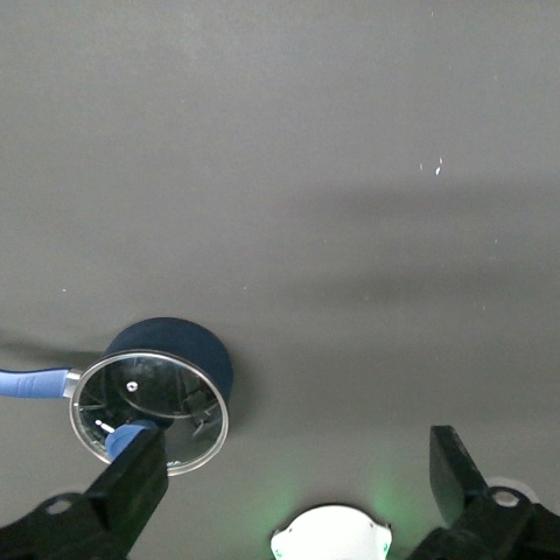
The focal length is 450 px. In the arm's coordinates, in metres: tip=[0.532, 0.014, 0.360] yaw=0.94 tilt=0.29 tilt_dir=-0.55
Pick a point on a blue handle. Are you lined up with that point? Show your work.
Blue handle: pixel (42, 384)
Where the gripper would land: (309, 219)
Offset right in the picture ≈ -0.292 m
Offset up in the picture ≈ -0.154 m
Picture right, in the arm's axes = (cos(yaw), sin(yaw)) = (cos(0.94), sin(0.94)) = (0.590, 0.808)
Picture up, in the arm's axes = (-sin(yaw), cos(yaw)) = (-0.808, 0.590)
Move = offset right · picture right + offset up · picture up = -0.292 · (0.590, 0.808) + (-0.154) · (-0.808, 0.590) = (-0.048, -0.327) m
Target = tip + move = (0.532, 0.014) + (-0.048, -0.327) = (0.484, -0.313) m
Distance to move = √((-0.048)² + (-0.327)²) = 0.331 m
Lined up (within 0.02 m)? 0.331 ≥ 0.02, so no
